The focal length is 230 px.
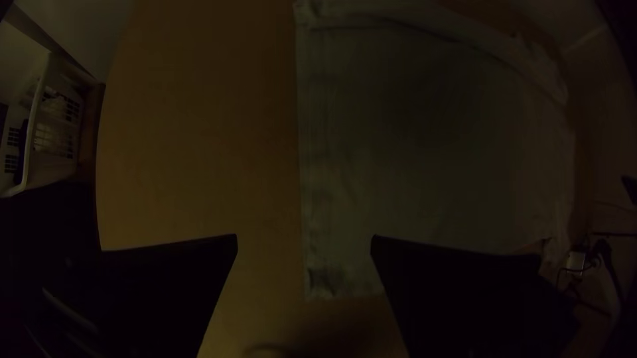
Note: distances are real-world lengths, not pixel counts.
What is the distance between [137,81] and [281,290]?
1.059 feet

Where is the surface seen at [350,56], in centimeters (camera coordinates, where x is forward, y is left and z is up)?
(23.1, -5.2, 14.4)

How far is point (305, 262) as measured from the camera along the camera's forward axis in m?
0.218

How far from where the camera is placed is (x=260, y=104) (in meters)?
0.229

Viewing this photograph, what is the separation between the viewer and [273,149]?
22.6 cm

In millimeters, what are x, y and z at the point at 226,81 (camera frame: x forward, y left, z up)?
(231, 87, 114)

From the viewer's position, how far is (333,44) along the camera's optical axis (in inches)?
9.13

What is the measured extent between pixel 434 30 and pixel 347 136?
0.217 m

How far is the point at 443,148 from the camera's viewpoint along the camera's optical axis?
227 mm

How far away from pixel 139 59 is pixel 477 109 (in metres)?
0.481

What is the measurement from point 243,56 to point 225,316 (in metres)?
0.299

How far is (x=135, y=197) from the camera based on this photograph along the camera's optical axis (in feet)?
0.721

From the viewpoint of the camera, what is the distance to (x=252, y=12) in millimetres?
239

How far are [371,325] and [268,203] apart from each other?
7.05 inches

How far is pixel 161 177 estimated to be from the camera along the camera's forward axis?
22.2 centimetres

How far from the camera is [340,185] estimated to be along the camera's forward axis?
223mm

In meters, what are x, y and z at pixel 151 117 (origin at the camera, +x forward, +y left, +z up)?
(0.227, 0.186, 0.079)

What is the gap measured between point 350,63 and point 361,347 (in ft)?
1.078
